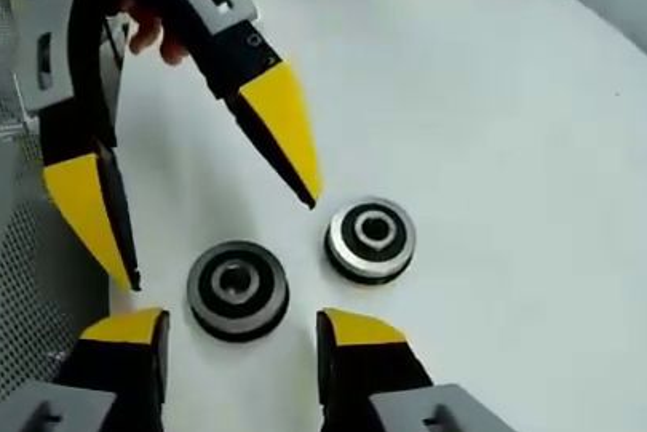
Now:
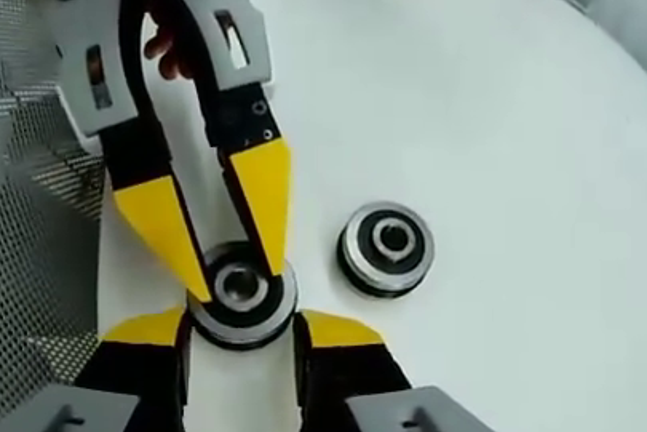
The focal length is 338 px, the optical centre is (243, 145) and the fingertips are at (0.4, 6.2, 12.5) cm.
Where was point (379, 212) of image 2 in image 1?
[361, 205]
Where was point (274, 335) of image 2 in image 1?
[270, 324]
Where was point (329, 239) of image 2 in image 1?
[316, 233]
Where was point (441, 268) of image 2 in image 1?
[427, 254]
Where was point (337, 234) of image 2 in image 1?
[324, 228]
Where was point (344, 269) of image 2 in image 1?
[331, 260]
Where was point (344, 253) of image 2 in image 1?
[330, 246]
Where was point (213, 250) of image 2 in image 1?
[211, 250]
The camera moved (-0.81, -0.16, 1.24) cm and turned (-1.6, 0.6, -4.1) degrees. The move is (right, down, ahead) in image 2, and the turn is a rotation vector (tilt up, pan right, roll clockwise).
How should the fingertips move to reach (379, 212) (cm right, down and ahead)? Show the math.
Same point in image 1: (361, 205)
Lens distortion: too large to triangulate
Depth by eye ≈ 14.0 cm
Right of the camera ≈ 6.0 cm
Down from the camera ≈ 2.9 cm
Offset = (right, down, depth) - fingertips = (6.0, 2.9, 14.0) - (0.4, 6.2, 12.5) = (5.6, -3.3, 1.5) cm
Is that point where the fingertips would close? no
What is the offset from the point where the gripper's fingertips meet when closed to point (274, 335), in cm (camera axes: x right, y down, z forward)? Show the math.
Same point in image 1: (270, 324)
Lens distortion: too large to triangulate
Depth by eye ≈ 11.1 cm
Right of the camera ≈ 1.2 cm
Down from the camera ≈ 7.0 cm
Offset = (right, down, depth) - fingertips = (1.2, 7.0, 11.1) - (0.4, 6.2, 12.5) = (0.8, 0.8, -1.4) cm
Is that point where the fingertips would close? yes
